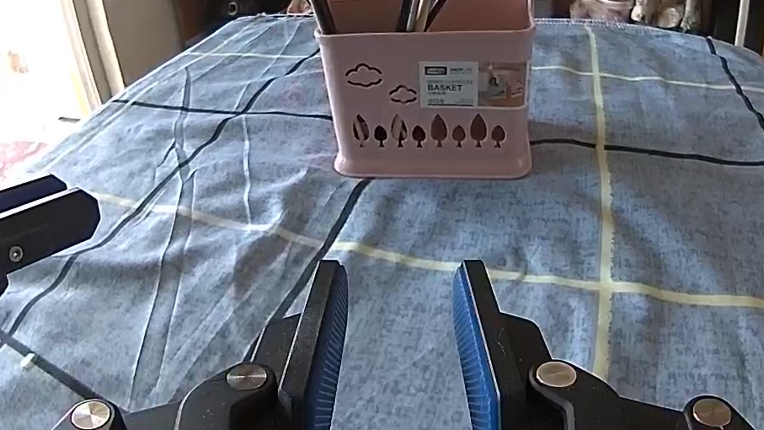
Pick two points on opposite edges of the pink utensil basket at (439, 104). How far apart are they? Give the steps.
Actual size ≈ 13.8 cm
Edge pixels: (324, 68), (529, 68)
Size in the image = 529 - 324 = 205 px
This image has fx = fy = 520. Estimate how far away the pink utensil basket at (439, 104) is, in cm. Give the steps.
Depth = focal length * actual size / size in the image = 520 * 13.8 / 205 = 35.0 cm
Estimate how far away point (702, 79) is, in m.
0.486
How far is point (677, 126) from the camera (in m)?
0.398
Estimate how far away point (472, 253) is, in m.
0.301
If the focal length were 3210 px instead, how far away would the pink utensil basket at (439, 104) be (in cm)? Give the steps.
Depth = focal length * actual size / size in the image = 3210 * 13.8 / 205 = 216.1 cm
